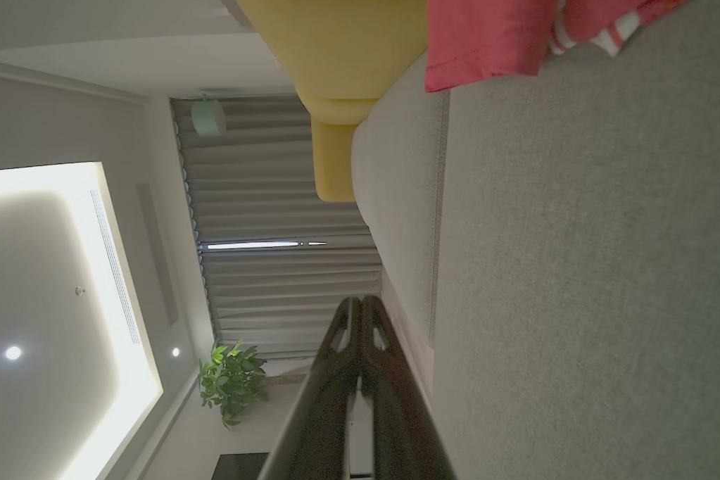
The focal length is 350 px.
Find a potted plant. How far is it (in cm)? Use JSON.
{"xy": [230, 376], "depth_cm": 331.7}
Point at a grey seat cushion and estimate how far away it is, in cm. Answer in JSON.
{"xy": [402, 134], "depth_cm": 65.9}
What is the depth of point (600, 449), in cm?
15.0
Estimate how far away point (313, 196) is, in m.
3.63
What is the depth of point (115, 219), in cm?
281.3
